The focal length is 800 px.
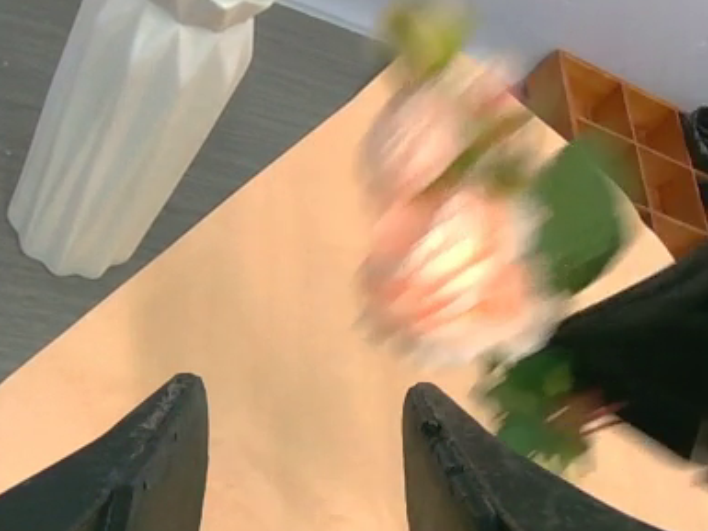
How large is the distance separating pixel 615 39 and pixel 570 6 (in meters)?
0.074

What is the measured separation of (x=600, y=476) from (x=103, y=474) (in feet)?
2.025

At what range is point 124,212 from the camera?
16.87 inches

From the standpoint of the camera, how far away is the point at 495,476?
0.309ft

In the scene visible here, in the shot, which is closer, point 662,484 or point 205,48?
point 205,48

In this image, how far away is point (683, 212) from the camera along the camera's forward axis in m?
0.849

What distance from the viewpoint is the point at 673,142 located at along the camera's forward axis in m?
0.886

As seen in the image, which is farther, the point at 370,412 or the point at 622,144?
the point at 622,144

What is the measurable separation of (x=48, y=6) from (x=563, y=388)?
18.33 inches

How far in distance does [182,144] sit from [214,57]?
2.30 inches

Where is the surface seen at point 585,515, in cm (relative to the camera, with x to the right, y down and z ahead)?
(2.4, 2.6, 8.2)

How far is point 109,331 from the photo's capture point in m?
0.480

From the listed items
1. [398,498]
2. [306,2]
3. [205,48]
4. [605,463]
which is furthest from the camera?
[306,2]

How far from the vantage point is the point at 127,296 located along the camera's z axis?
0.498 meters

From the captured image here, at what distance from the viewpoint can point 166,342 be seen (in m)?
0.497

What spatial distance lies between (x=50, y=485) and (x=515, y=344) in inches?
8.63

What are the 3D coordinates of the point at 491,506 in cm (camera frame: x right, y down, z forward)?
(1.5, 2.6, 8.5)

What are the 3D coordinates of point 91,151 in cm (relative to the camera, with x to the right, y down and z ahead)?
(-13.1, -5.6, 39.1)

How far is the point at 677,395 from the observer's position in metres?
0.290

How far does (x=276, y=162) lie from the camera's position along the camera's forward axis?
61.6 cm

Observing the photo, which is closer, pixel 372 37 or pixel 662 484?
pixel 662 484

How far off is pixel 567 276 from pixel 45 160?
279mm

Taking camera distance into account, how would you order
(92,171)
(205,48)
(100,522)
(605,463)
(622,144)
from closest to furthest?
1. (100,522)
2. (205,48)
3. (92,171)
4. (605,463)
5. (622,144)
